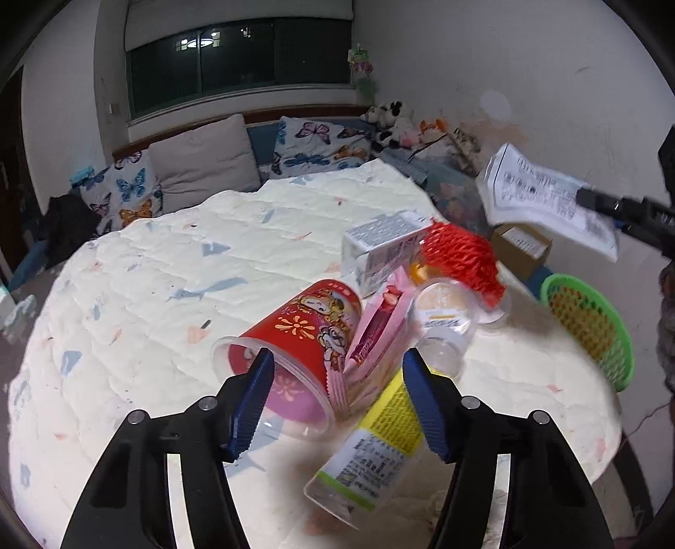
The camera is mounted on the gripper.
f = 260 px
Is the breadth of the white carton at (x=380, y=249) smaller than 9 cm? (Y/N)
Y.
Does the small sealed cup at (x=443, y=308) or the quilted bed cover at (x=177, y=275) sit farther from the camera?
The quilted bed cover lies farther out.
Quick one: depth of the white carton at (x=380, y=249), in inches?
The depth is 9.8 in.
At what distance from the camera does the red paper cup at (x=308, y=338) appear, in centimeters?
The camera is 15.3 cm from the red paper cup at (x=308, y=338).
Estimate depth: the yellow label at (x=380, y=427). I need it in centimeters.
That's 13.1 cm.
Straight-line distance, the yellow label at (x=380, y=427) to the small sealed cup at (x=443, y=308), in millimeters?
135 mm
